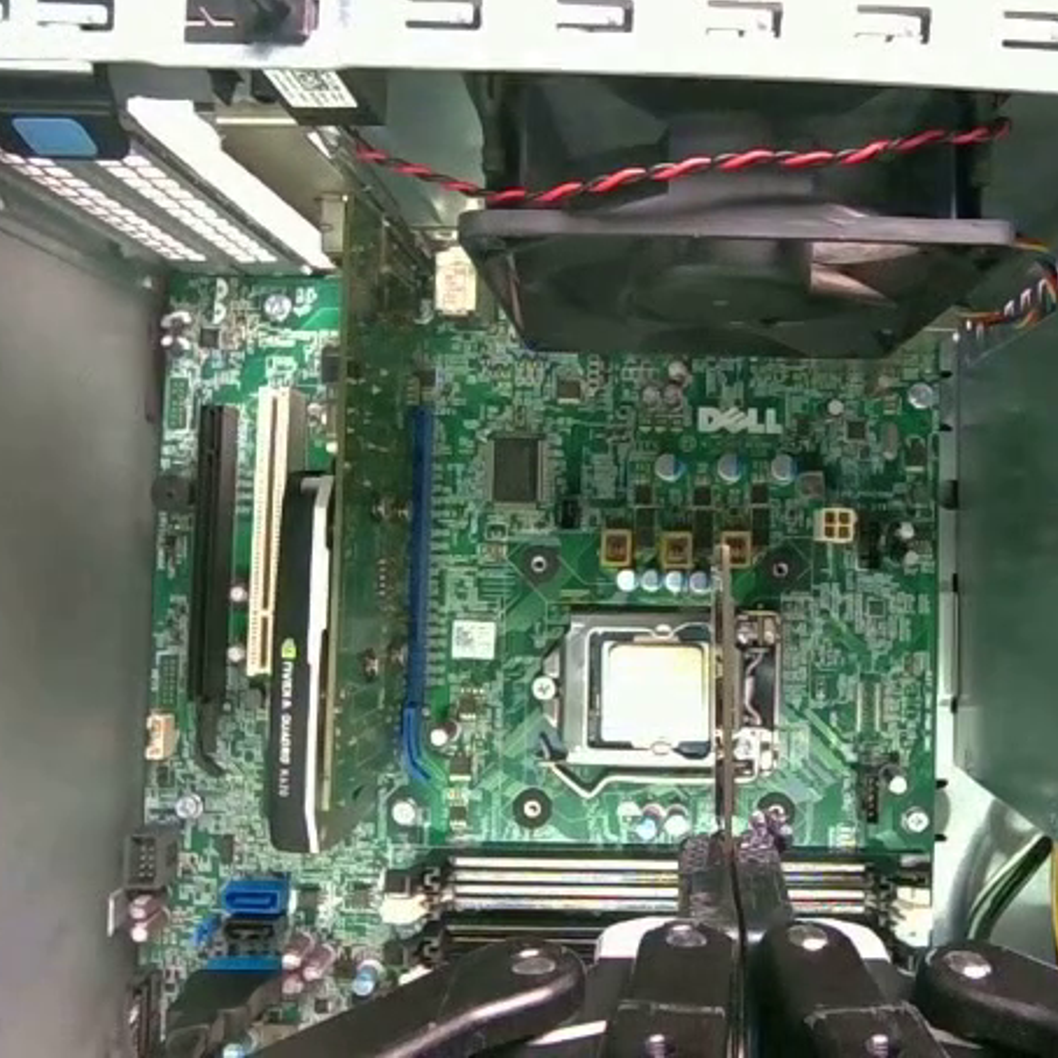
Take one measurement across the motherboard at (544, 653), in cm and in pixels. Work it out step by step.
True size: about 24.4 cm
Endpoints: (154, 618), (934, 688)
Size in pixels = sqrt((934 - 154)^2 + (688 - 618)^2) = 783 px
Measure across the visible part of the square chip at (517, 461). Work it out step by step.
True size: about 2.1 cm
Endpoints: (517, 436), (517, 504)
Size in pixels = 504 - 436 = 68 px
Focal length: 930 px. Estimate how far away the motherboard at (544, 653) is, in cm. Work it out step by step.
Depth = focal length * true size / size in pixels = 930 * 24.4 / 783 = 29.0 cm
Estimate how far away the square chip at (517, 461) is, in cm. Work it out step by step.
Depth = focal length * true size / size in pixels = 930 * 2.1 / 68 = 28.7 cm
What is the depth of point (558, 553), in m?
0.289
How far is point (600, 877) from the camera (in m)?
0.284
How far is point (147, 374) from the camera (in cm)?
28.7
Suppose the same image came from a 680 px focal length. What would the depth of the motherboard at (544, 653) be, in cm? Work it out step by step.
Depth = focal length * true size / size in pixels = 680 * 24.4 / 783 = 21.2 cm
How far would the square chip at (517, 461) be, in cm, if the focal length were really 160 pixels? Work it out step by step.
Depth = focal length * true size / size in pixels = 160 * 2.1 / 68 = 4.9 cm
